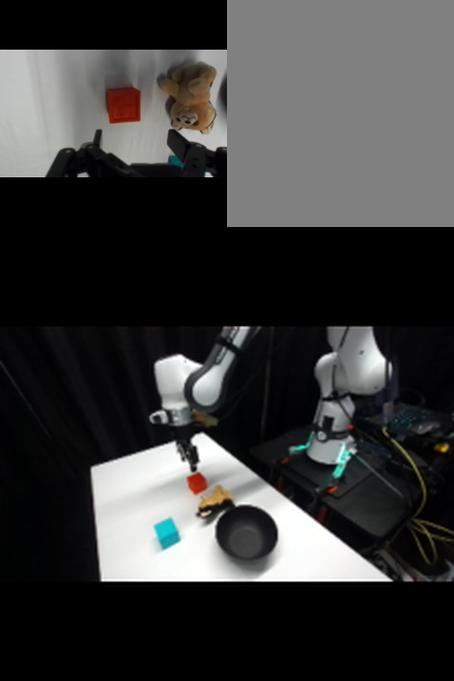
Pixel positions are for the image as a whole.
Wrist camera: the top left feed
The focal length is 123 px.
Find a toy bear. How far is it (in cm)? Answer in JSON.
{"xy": [190, 97], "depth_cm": 20.9}
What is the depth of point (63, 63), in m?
0.224
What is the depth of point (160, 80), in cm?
24.7
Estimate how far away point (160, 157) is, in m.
0.305
